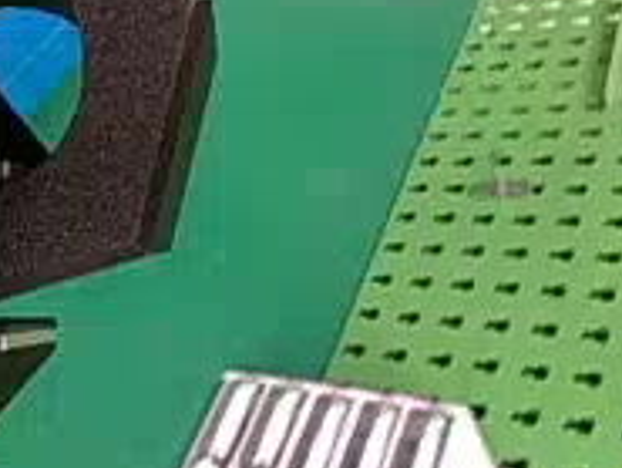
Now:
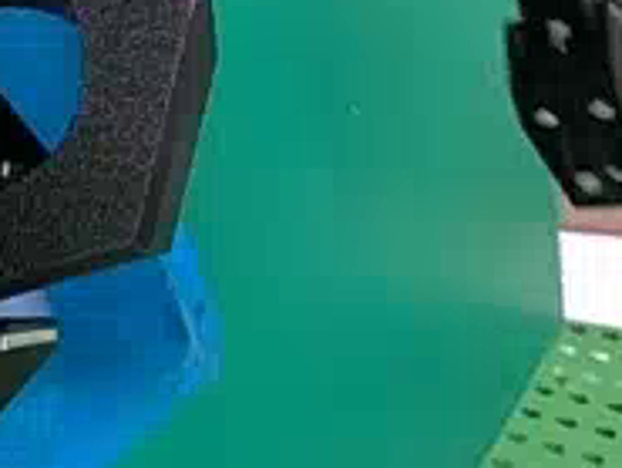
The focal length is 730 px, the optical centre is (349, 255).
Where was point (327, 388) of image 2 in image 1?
[281, 31]
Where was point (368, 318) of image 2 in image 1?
out of view
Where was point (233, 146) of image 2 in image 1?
out of view
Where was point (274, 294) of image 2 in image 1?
out of view
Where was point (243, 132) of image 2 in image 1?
out of view
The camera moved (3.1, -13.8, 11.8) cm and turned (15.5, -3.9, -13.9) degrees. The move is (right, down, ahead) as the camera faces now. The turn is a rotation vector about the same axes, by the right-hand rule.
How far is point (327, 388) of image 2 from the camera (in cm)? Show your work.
Match in image 1: (281, 31)
Lens distortion: small
Corrected for the turn = (281, 31) rotated by (-15.5, 3.9, 13.9) degrees = (363, 230)
Disparity in y = 230 − 388 = -158 px
Pixels from centre = 230 − 255 = -25 px
Depth = (focal length × move down − pixels from centre × move ahead) ÷ disparity = (730 × (-13.8) − (-25) × 11.8) ÷ (-158) = (-10074 − (-295)) ÷ (-158) = -9779 ÷ (-158) = 61.9 cm
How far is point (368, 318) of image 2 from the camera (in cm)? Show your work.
Match in image 1: out of view, so can't triangulate
Depth ≈ 65.4 cm
